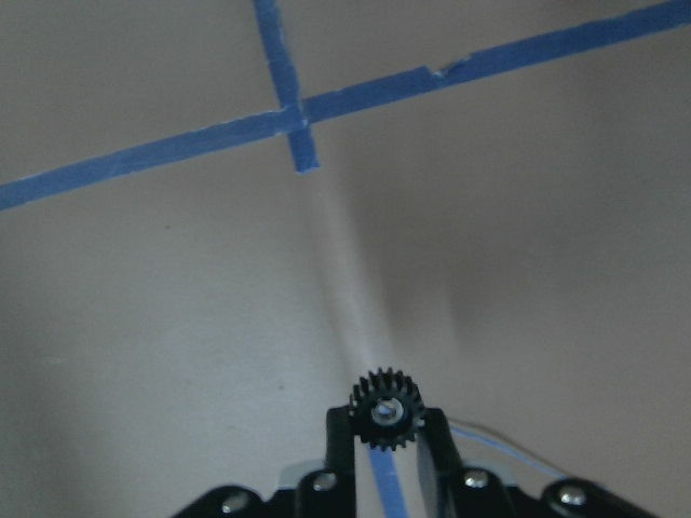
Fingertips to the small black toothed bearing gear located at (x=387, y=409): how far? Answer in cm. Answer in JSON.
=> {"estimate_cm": 1.7}
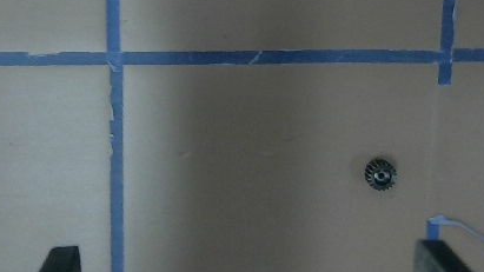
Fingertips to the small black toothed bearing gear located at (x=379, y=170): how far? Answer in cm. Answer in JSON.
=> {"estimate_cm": 27.5}
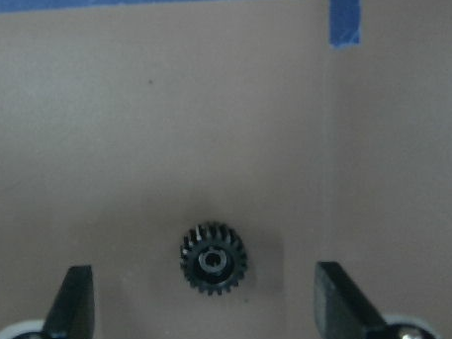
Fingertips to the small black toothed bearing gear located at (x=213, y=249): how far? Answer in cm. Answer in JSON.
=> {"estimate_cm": 1.6}
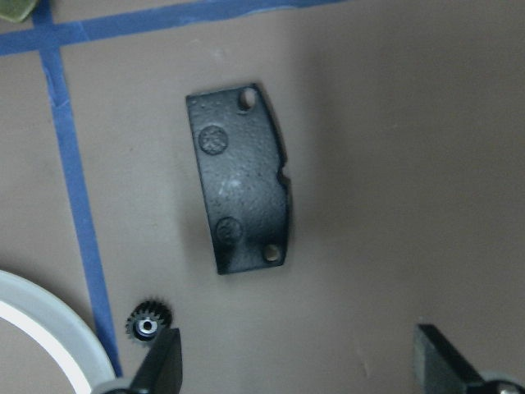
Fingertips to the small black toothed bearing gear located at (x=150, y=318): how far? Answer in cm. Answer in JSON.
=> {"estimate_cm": 8.3}
